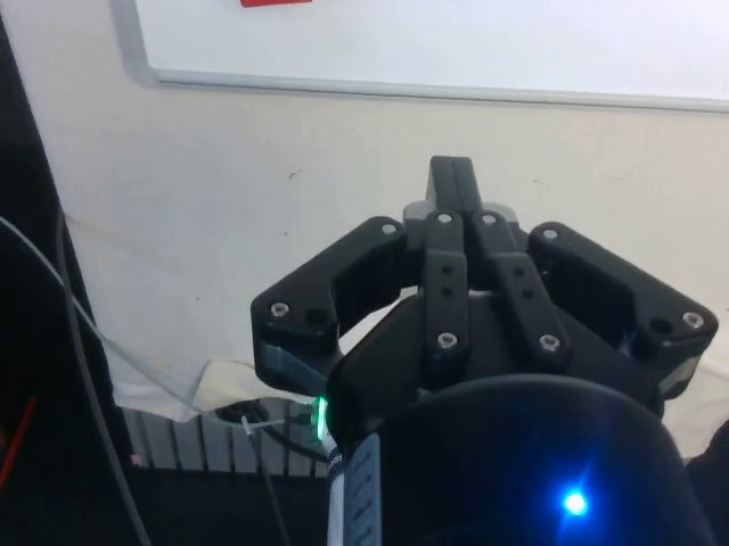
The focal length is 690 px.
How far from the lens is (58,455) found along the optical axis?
104.6cm

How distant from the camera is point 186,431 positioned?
967mm

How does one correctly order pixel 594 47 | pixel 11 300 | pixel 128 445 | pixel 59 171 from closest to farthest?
pixel 594 47
pixel 59 171
pixel 128 445
pixel 11 300

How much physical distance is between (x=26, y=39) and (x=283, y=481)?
2.325 ft

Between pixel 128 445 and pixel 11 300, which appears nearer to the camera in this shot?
pixel 128 445

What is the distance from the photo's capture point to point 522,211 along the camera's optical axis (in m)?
0.669

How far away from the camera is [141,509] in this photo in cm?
100.9

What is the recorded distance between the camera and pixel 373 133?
0.612 meters

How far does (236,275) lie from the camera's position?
74.4 cm

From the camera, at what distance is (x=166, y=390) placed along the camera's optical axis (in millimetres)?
882

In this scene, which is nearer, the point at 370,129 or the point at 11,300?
the point at 370,129

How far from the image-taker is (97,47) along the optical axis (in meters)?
0.561

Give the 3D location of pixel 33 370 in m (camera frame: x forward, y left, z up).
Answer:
(1.089, 0.518, -0.133)

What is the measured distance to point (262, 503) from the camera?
1031mm

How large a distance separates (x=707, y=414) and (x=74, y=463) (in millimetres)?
889

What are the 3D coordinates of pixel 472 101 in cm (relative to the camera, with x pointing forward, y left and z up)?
(58.7, -8.9, 15.5)

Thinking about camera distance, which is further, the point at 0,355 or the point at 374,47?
the point at 0,355

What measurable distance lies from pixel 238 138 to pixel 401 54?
0.541 ft

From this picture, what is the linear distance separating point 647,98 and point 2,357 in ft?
3.194

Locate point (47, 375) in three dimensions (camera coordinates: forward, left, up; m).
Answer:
(1.089, 0.497, -0.141)

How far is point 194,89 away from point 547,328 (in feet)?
1.661

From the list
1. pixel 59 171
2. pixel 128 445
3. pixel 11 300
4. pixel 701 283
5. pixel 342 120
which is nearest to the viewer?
pixel 342 120

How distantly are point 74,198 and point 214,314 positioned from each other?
0.645 ft
